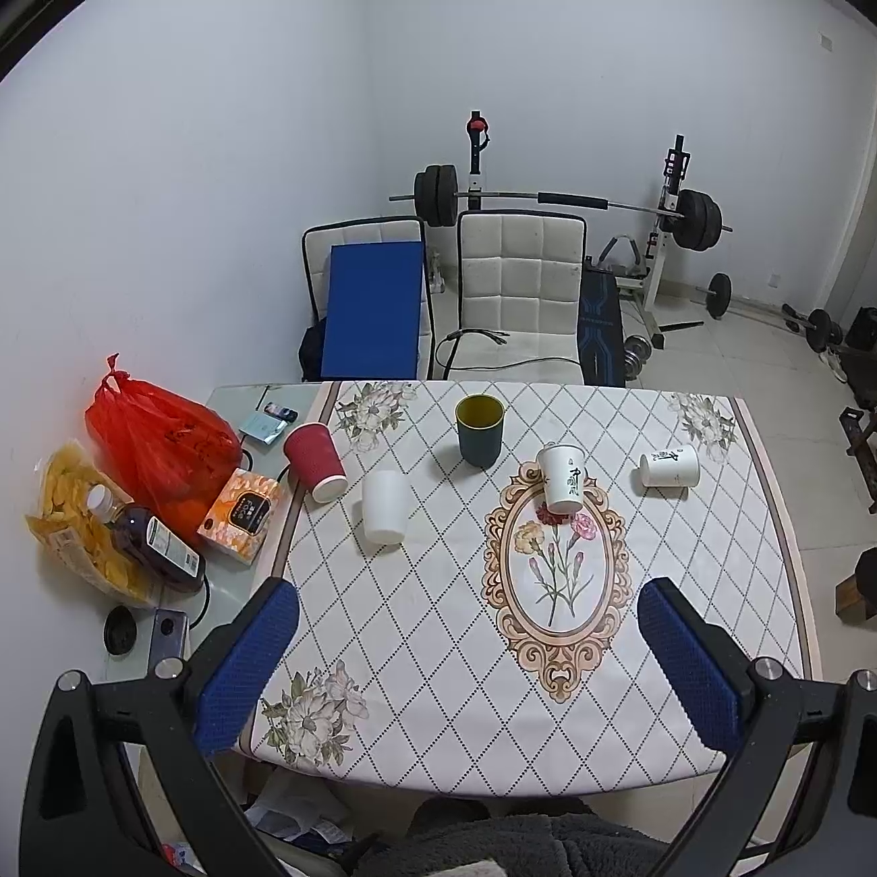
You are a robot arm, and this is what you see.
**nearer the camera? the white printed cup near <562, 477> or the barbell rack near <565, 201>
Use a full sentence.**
Between the white printed cup near <562, 477> and the barbell rack near <565, 201>, the one more in the foreground is the white printed cup.

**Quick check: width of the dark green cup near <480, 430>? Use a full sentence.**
The real-world width of the dark green cup near <480, 430> is close to 6.8 cm.

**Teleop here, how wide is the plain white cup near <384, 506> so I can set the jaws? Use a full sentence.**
To grasp the plain white cup near <384, 506>, the gripper must open about 7.2 cm.

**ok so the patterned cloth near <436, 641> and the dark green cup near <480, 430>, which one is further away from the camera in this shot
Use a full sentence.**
Between the patterned cloth near <436, 641> and the dark green cup near <480, 430>, the object deeper in the scene is the dark green cup.

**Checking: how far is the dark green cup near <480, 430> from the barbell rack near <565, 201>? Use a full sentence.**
A string stretched from the dark green cup near <480, 430> to the barbell rack near <565, 201> would measure 161.1 cm.

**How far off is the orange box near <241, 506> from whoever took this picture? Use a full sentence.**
The camera sees the orange box near <241, 506> at a depth of 57.1 cm.

